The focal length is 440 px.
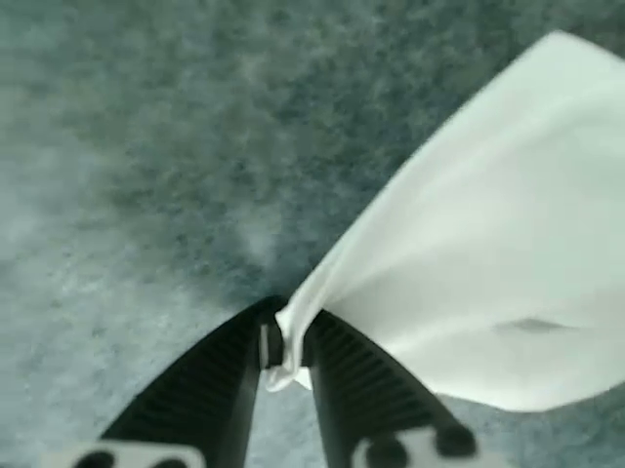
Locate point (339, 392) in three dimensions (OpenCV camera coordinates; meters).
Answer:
(0.006, 0.034, 0.095)

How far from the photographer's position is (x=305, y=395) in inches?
5.68

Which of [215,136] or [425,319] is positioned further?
[425,319]

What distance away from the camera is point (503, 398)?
144 mm

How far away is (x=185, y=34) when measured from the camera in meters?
0.08

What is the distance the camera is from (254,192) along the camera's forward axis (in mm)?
101

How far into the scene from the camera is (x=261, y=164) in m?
0.10

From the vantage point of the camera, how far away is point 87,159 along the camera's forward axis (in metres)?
0.09

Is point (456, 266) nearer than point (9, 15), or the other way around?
point (9, 15)

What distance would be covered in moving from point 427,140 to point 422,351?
6.4cm

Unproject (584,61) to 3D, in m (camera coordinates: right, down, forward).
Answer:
(0.057, -0.036, 0.092)

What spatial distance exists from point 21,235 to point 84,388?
0.05 meters

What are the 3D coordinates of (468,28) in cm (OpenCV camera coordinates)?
(3.1, -4.1, 8.8)

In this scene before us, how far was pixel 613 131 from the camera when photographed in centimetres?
9.9

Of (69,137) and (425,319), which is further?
(425,319)

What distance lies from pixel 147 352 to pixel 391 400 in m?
0.07

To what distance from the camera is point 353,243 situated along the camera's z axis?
0.364ft

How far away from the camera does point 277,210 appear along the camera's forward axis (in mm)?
105

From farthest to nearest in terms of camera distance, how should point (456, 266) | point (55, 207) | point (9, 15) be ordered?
1. point (456, 266)
2. point (55, 207)
3. point (9, 15)

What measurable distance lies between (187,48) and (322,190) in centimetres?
4.2

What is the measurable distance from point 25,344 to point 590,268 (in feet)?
0.50

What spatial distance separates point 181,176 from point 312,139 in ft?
0.10

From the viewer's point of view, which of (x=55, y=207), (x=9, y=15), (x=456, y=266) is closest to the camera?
(x=9, y=15)
